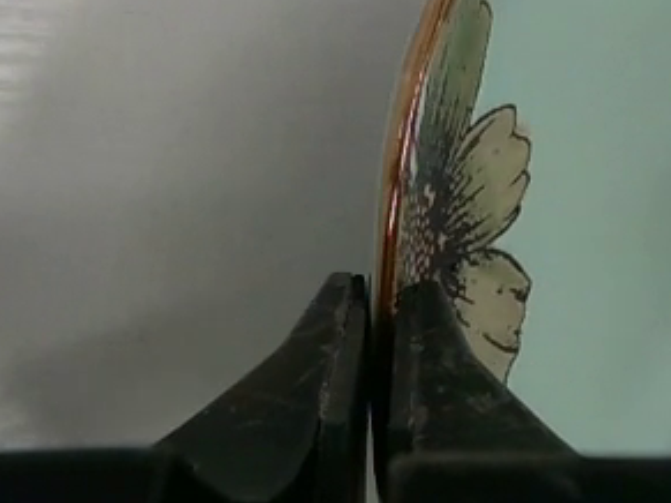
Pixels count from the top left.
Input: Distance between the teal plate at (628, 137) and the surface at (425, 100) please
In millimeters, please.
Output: 105
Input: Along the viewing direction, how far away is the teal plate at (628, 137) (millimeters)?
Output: 220
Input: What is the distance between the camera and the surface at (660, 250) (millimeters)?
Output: 236
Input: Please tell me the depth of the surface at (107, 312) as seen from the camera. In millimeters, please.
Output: 210
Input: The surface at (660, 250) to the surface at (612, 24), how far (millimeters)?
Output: 66
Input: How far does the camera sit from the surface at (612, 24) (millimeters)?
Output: 204
